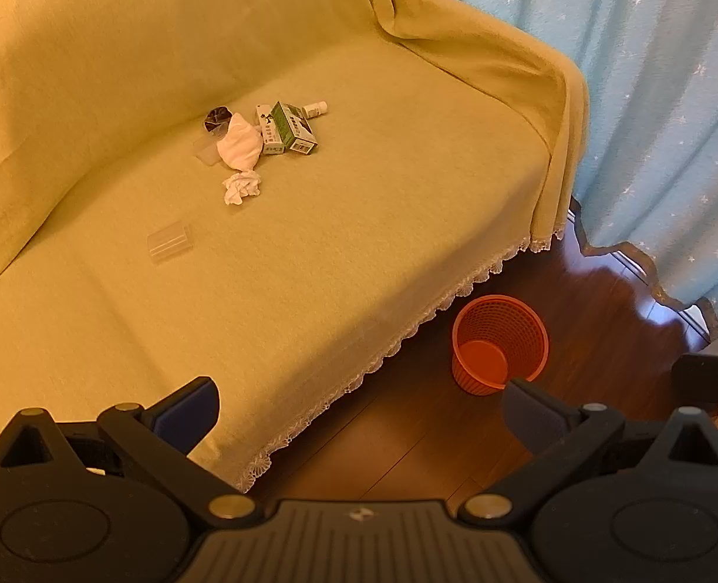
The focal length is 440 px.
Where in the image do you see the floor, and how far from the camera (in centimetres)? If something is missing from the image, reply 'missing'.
(577,300), 110.9 centimeters
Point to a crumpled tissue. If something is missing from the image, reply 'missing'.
(242,185)
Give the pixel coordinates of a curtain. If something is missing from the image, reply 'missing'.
(665,77)
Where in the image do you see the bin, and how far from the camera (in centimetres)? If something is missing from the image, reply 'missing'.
(498,345), 101.6 centimeters
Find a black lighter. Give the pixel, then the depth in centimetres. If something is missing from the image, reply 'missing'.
missing
